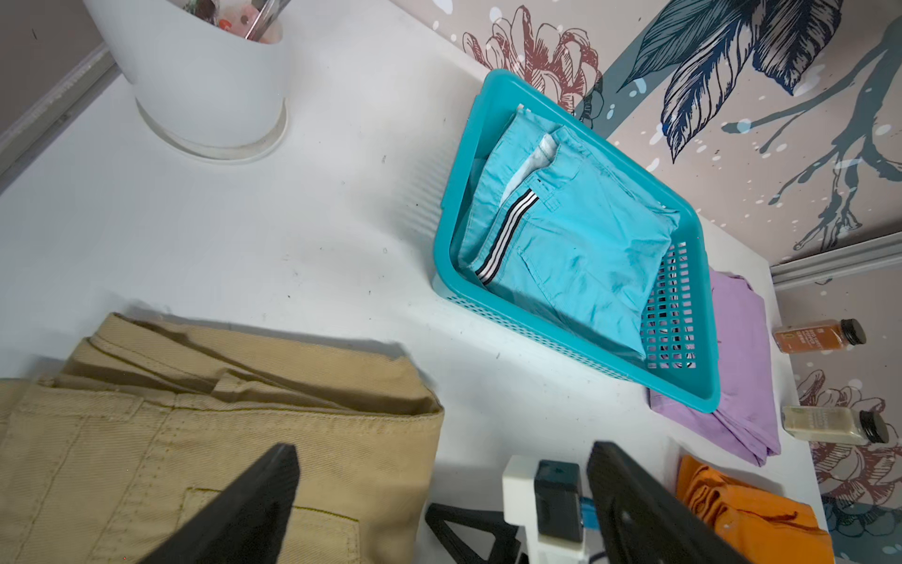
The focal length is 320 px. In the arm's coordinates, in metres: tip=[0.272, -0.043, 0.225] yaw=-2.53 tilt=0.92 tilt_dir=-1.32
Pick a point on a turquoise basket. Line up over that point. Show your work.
Turquoise basket: pixel (678, 371)
Spot straight below the gripper: (346, 425)
Gap right in the image ≈ 0.357 m
Gap up in the image ≈ 0.050 m
Image right, in the arm's axes = (cos(yaw), sin(yaw)) = (cos(-2.53), sin(-2.53)) = (-0.819, -0.574)
Image up, in the arm's axes = (-sin(yaw), cos(yaw)) = (0.574, -0.819)
Move = gap right × image right + gap up × image up = 0.357 × (-0.819, -0.574) + 0.050 × (0.574, -0.819) = (-0.264, -0.246) m
New position = tip + move = (0.272, -0.043) + (-0.264, -0.246) = (0.008, -0.289) m
Distance to move = √((-0.264)² + (-0.246)²) = 0.361 m
Lined up already (within 0.02 m)? 0.361 ≥ 0.02, so no
